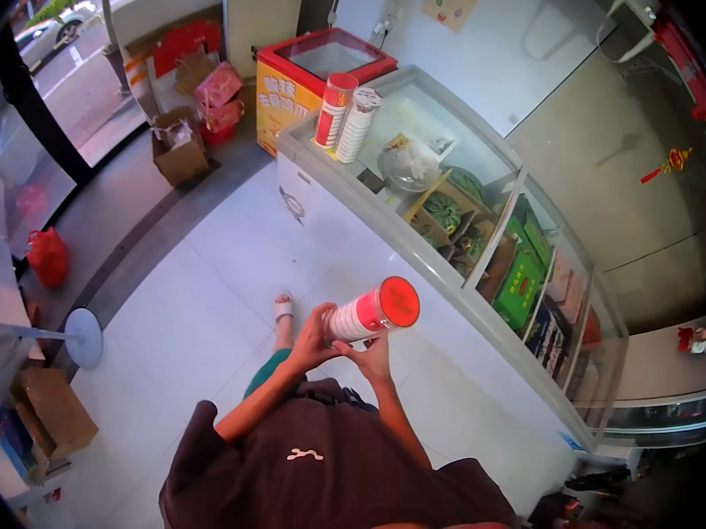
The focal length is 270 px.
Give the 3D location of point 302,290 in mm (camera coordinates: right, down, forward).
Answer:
(-282, 143, 1495)

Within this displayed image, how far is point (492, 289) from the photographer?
3.521 ft

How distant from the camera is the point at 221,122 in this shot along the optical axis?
1.54 m

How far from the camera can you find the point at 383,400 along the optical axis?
0.47 meters

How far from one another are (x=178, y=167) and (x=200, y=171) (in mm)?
179

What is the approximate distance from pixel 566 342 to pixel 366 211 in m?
1.45

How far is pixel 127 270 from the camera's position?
1.25 m

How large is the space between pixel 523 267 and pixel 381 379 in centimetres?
95.4

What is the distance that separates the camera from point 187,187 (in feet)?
4.81

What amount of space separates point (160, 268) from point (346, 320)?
4.443ft

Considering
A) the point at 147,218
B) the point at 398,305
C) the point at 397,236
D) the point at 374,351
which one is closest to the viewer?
the point at 398,305

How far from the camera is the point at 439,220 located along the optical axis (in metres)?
1.16

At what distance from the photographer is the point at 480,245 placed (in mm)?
1162

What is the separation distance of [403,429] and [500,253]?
1095 millimetres

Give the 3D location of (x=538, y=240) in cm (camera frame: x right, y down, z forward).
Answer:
(94.7, -12.0, 115.3)

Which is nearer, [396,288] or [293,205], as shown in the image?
[396,288]

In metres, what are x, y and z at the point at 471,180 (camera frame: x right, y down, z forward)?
(0.606, -0.428, 1.252)

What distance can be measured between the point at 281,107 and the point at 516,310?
149.4 centimetres

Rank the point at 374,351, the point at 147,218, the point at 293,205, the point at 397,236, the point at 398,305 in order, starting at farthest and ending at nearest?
the point at 147,218
the point at 293,205
the point at 397,236
the point at 374,351
the point at 398,305

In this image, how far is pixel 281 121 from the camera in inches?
52.87

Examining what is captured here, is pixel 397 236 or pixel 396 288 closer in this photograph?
pixel 396 288

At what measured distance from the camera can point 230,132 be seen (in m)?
1.66
